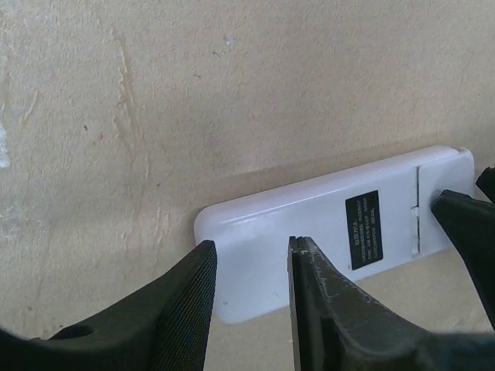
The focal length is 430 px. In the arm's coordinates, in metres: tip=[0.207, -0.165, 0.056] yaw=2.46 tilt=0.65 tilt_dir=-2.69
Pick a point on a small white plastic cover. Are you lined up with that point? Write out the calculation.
Small white plastic cover: pixel (251, 223)
Going straight down, the gripper lands at: (238, 214)
Offset right in the picture ≈ 0.005 m
Offset up in the picture ≈ -0.003 m
Picture right, in the arm's axes = (cos(yaw), sin(yaw)) = (cos(2.46), sin(2.46)) = (-0.777, 0.630)
Picture up, in the arm's axes = (-sin(yaw), cos(yaw)) = (-0.630, -0.777)
Move = offset right × picture right + offset up × picture up = 0.005 × (-0.777, 0.630) + (-0.003) × (-0.630, -0.777) = (-0.002, 0.005) m
Goal = tip + move = (0.207, -0.165) + (-0.002, 0.005) = (0.205, -0.160) m
Distance to move = √((-0.002)² + 0.005²) = 0.005 m
Lined up (within 0.02 m)? 0.005 < 0.02, so yes
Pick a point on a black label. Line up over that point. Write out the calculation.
Black label: pixel (363, 204)
Going straight down, the gripper lands at: (238, 214)
Offset right in the picture ≈ 0.057 m
Offset up in the picture ≈ -0.001 m
Picture right, in the arm's axes = (cos(yaw), sin(yaw)) = (cos(2.46), sin(2.46)) = (-0.777, 0.630)
Picture up, in the arm's axes = (-sin(yaw), cos(yaw)) = (-0.630, -0.777)
Move = offset right × picture right + offset up × picture up = 0.057 × (-0.777, 0.630) + (-0.001) × (-0.630, -0.777) = (-0.044, 0.037) m
Goal = tip + move = (0.207, -0.165) + (-0.044, 0.037) = (0.163, -0.128) m
Distance to move = √((-0.044)² + 0.037²) = 0.057 m
Lined up already (within 0.02 m)? 0.057 ≥ 0.02, so no
